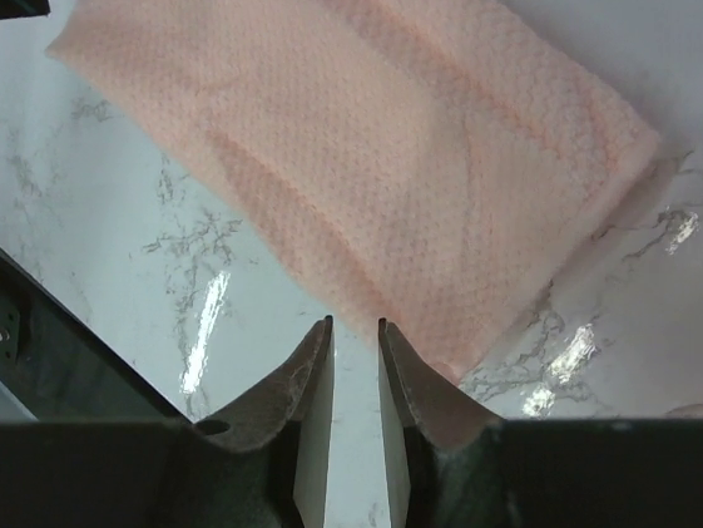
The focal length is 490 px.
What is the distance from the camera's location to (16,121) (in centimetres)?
32.9

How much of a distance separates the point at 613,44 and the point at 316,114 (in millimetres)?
110

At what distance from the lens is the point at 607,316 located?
0.588 feet

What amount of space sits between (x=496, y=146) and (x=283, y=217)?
0.09 m

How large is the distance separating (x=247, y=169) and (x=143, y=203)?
0.10 meters

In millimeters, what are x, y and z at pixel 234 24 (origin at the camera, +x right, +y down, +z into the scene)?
(-50, -103, 211)

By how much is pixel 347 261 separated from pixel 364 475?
0.13 metres

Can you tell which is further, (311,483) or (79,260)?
(79,260)

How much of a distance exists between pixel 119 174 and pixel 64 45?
0.08 meters

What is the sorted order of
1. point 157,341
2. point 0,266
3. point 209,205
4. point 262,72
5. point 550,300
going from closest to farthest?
point 550,300
point 262,72
point 209,205
point 157,341
point 0,266

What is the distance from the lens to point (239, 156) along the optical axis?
21.9 cm

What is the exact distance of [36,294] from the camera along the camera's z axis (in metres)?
0.38

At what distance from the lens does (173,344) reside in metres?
0.31

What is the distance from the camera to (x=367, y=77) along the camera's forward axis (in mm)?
186

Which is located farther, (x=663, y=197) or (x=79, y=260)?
(x=79, y=260)

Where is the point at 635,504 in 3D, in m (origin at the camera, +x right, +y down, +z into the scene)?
(0.018, 0.015, 0.030)

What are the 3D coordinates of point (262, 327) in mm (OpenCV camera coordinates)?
(-48, 35, 267)

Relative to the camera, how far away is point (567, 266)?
0.18 metres

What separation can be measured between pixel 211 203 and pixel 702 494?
0.26 metres

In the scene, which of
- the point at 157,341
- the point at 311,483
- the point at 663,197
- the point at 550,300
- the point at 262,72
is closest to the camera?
the point at 311,483

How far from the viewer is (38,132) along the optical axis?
12.64 inches

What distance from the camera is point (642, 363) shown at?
177 millimetres
